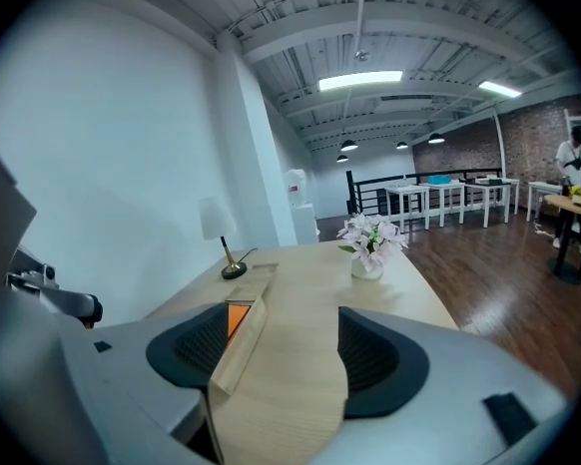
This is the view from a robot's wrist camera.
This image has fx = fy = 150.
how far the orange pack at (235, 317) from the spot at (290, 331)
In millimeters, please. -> 142 mm
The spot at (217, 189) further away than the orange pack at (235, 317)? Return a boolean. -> true
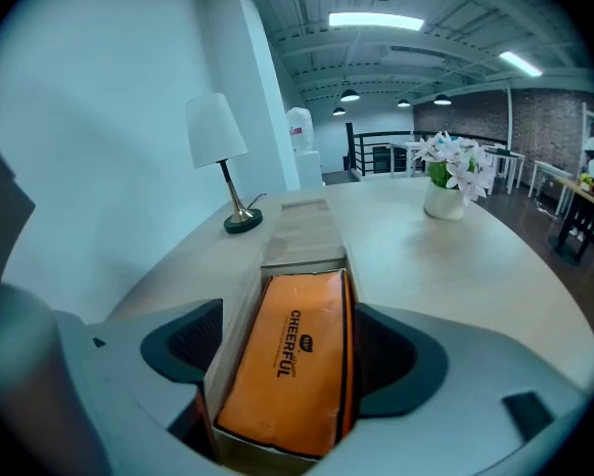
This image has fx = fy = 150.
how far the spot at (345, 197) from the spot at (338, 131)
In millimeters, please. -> 5062 mm
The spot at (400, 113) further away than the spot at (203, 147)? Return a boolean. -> true
